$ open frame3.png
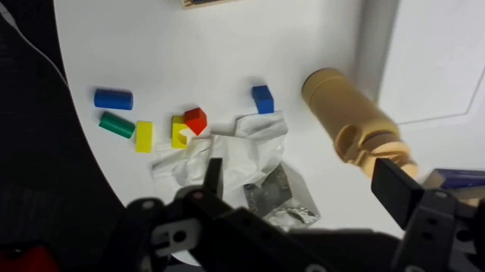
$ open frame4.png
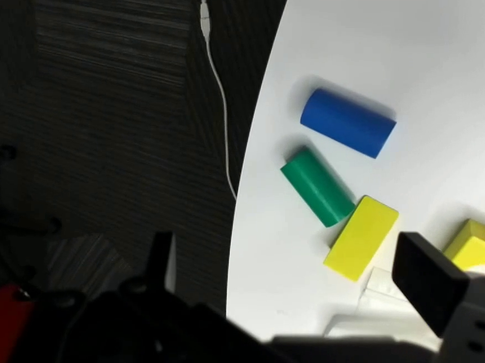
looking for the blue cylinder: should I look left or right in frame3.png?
left
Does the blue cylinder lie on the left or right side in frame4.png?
right
